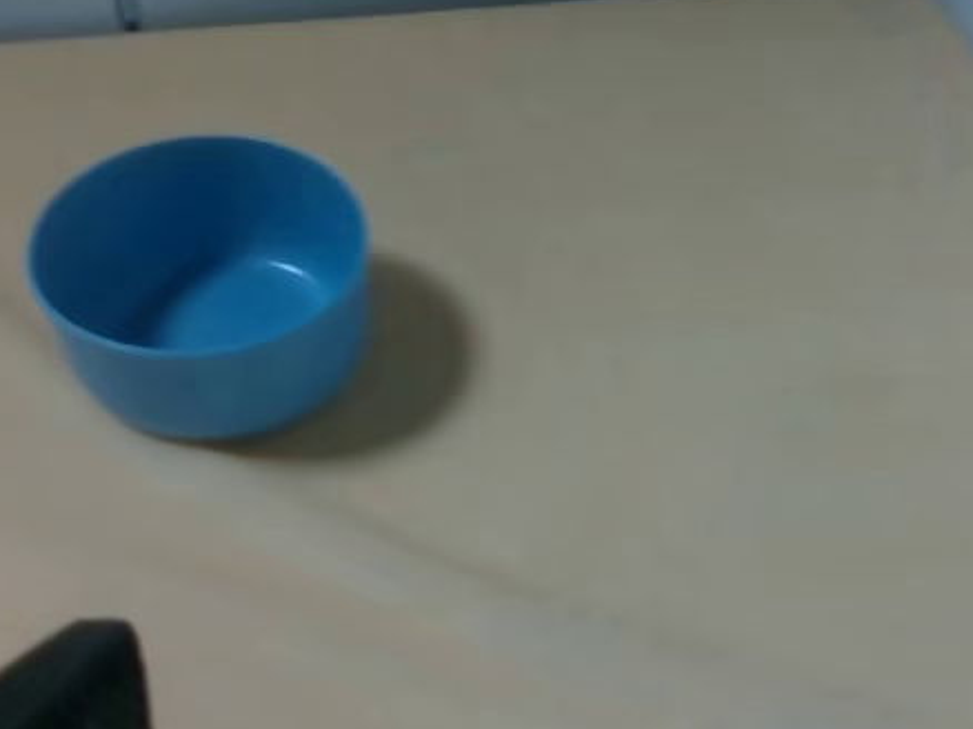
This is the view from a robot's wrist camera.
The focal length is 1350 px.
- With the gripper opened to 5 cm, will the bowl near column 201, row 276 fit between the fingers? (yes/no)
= no
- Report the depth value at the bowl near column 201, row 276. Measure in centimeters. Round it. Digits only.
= 53
